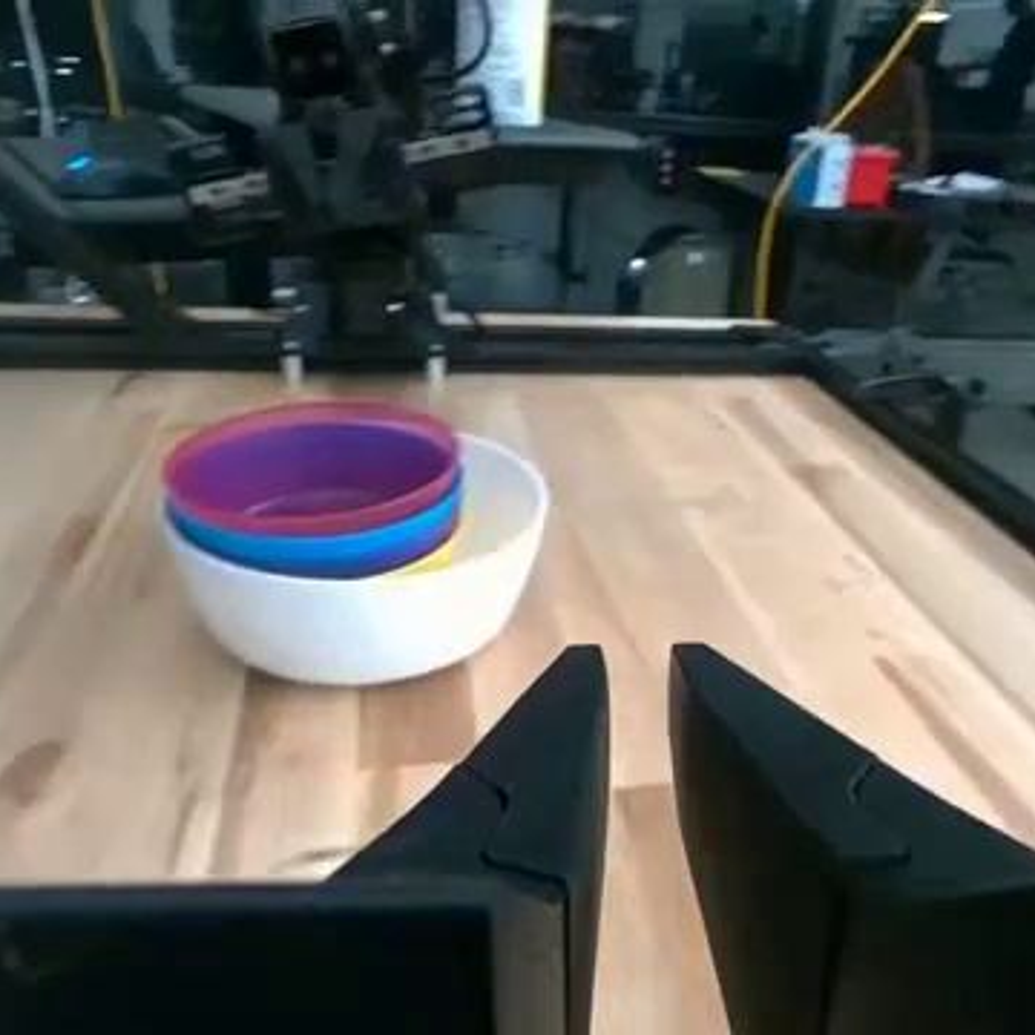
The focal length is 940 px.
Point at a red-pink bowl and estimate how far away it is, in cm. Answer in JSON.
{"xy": [309, 470], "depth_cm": 42.8}
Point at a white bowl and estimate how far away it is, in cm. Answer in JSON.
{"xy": [323, 631], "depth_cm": 33.2}
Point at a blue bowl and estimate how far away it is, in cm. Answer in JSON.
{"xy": [355, 556], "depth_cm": 33.4}
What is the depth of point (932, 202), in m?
2.652
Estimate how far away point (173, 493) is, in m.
0.343
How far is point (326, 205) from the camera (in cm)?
50.8
